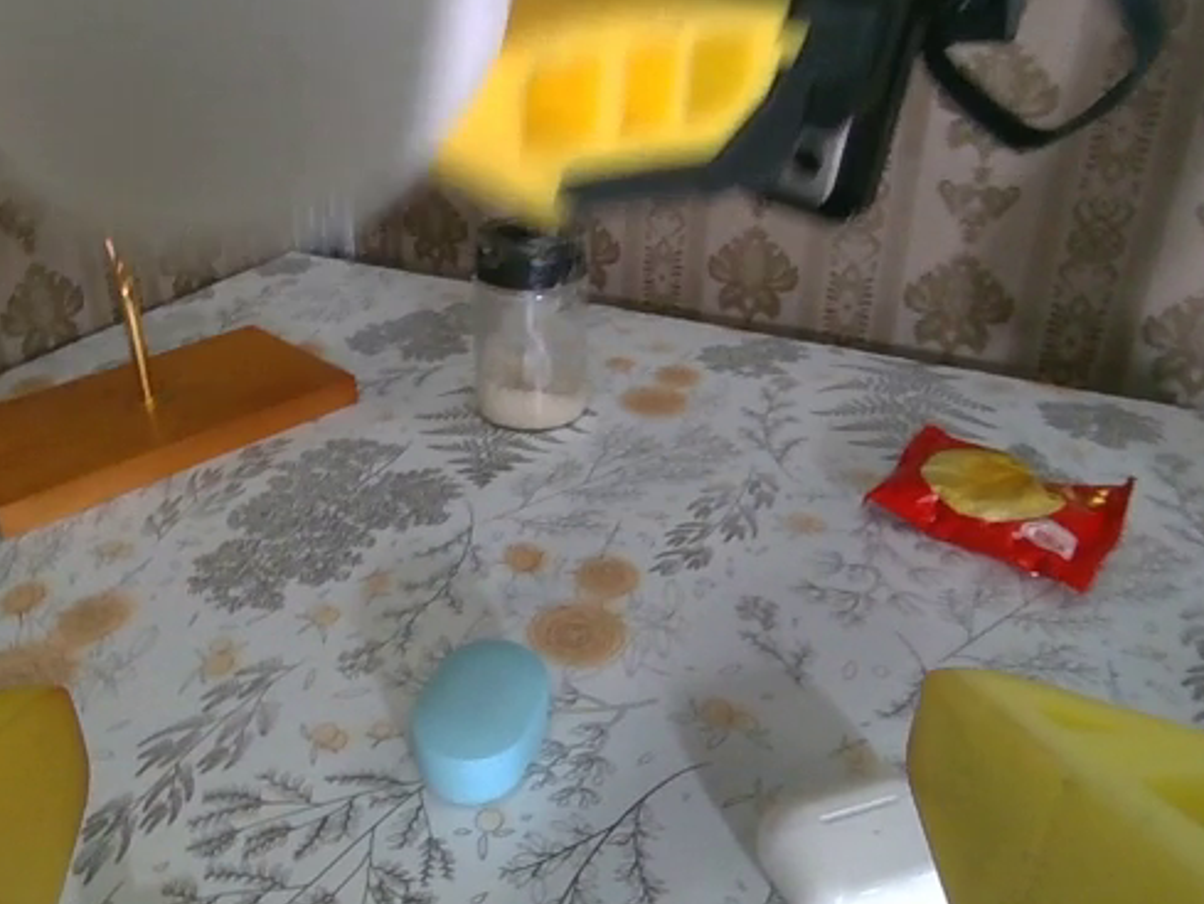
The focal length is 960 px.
(1) How wide do my fingers need to spread to hold the pale blue charging case seen at (481, 718) (centimeters)?
Solution: 4.2 centimetres
(2) Work out whether the white charging case seen at (848, 855) or the pale blue charging case seen at (481, 718) is the more distant one.
Solution: the pale blue charging case
(3) distance the pale blue charging case seen at (481, 718) and the white charging case seen at (848, 855)
[centimeters]
Solution: 11.5 centimetres
